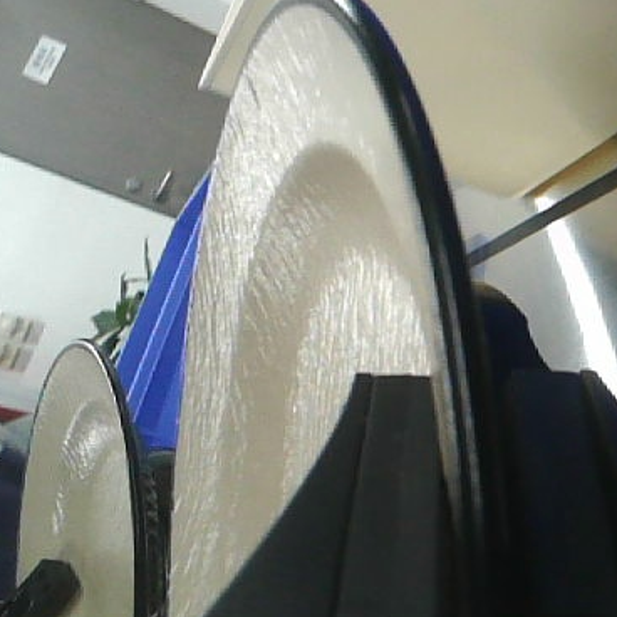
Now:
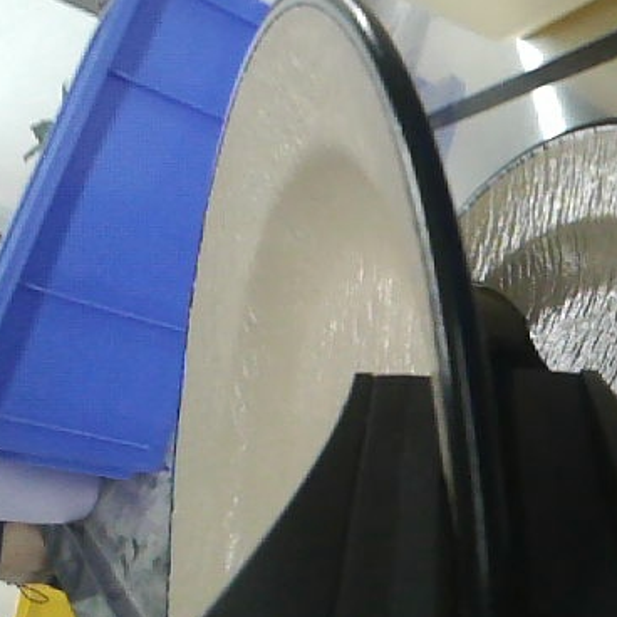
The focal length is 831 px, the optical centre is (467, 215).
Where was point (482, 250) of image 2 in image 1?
hidden
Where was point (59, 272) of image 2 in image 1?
[168, 413]
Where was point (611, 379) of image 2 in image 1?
hidden
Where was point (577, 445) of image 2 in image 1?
on the gripper
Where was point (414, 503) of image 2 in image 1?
on the gripper
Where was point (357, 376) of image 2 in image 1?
on the gripper
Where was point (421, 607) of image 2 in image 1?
on the gripper
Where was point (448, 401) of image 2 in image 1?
on the gripper
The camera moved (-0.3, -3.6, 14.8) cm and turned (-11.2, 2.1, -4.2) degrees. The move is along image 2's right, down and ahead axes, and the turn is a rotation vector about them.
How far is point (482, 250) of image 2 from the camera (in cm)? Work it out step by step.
Match in image 1: hidden, so can't triangulate
Depth by eye ≈ 30.1 cm
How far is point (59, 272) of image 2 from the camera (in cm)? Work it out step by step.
Match in image 1: (168, 413)
Lens distortion: small
With the camera's turn undone = (168, 413) rotated by (11.2, -2.1, 4.2) degrees = (133, 226)
Disparity in x = 133 - 59 = 74 px
Pixels from centre = 133 - 467 = -334 px
Depth = (focal length * move right - pixels from centre * move ahead) / disparity = (831 * (-0.3) - (-334) * 14.8) / 74 = (-249.3 - (-4943.2)) / 74 = 4693.9 / 74 = 63.4 cm
